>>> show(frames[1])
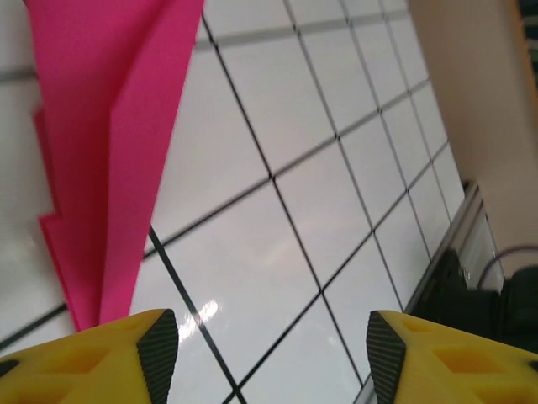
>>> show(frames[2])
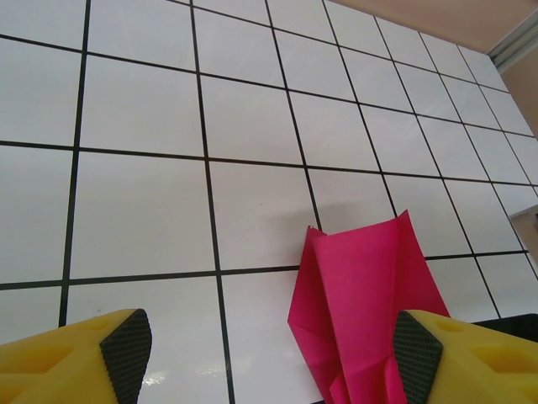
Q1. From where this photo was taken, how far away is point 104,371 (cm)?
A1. 7.0 centimeters

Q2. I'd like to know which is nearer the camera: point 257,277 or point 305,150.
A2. point 257,277

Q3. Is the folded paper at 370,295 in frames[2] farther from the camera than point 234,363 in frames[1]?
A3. yes

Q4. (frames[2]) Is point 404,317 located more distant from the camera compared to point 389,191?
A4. no

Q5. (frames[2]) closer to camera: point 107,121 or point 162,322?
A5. point 162,322

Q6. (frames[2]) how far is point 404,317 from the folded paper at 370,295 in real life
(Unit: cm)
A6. 15.9 centimeters

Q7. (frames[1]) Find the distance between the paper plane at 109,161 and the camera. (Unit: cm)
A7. 15.7 centimeters

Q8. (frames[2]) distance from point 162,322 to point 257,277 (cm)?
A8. 7.7 centimeters

